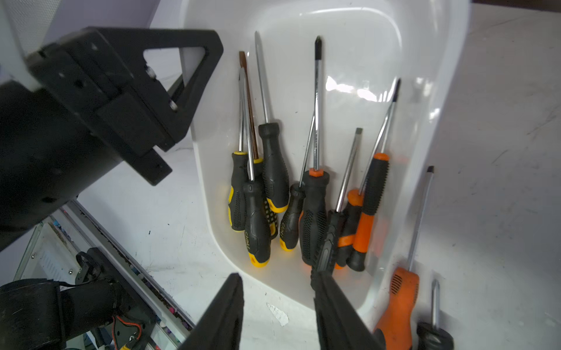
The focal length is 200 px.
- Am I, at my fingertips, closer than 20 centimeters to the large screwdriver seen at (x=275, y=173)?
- yes
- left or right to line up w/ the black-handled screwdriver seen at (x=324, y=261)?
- right
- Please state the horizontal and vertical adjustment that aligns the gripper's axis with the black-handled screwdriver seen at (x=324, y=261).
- right: 4.1 centimeters, down: 5.9 centimeters
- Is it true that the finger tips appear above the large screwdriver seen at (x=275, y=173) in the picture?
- no
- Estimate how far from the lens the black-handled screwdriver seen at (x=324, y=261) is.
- approximately 17.8 centimeters
